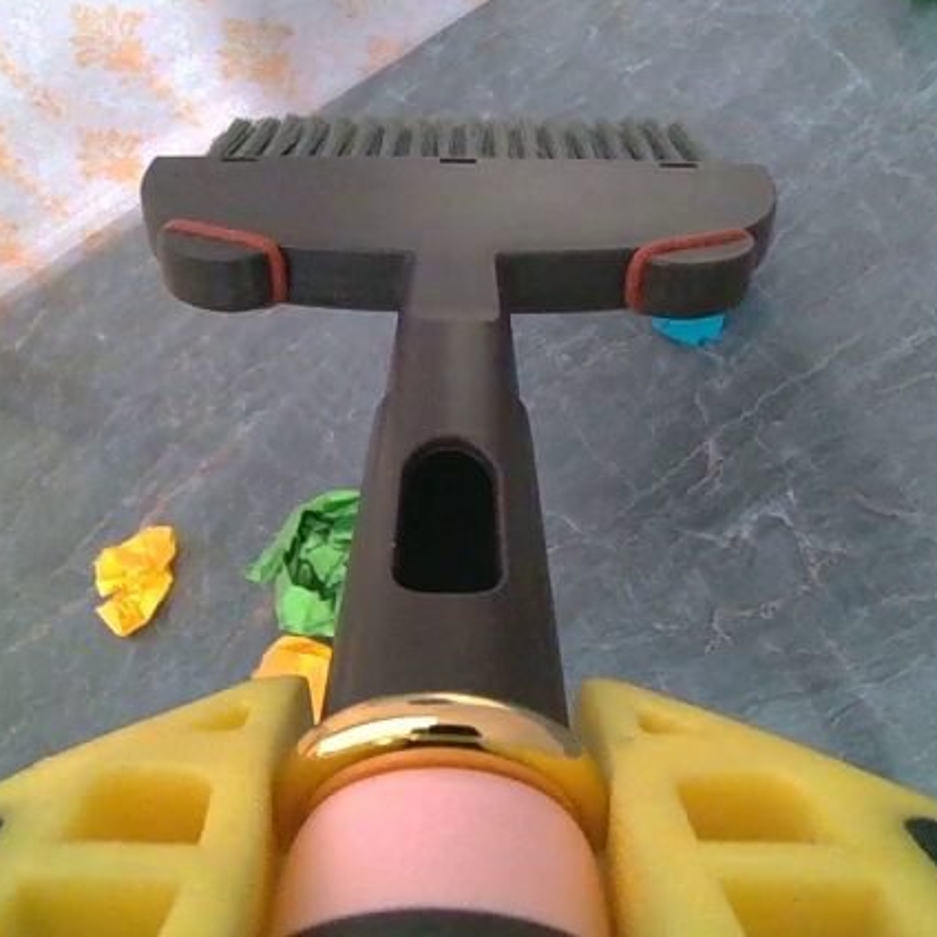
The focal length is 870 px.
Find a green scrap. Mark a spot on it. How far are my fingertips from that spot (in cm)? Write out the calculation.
Where the fingertips would meet: pixel (452, 724), depth ~ 9.3 cm
Green scrap: pixel (303, 562), depth ~ 32.8 cm
Ahead = object depth - fingertip depth = 32.8 - 9.3 = 23.5 cm
Right of the fingertips ~ -5.5 cm
Down from the fingertips ~ 2.7 cm
Straight-line distance = sqrt(ahead**2 + right**2 + down**2) = sqrt(23.5**2 + (-5.5)**2 + 2.7**2) = 24.3 cm
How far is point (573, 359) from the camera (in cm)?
33.7
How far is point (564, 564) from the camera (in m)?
0.295
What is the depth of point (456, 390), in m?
0.123
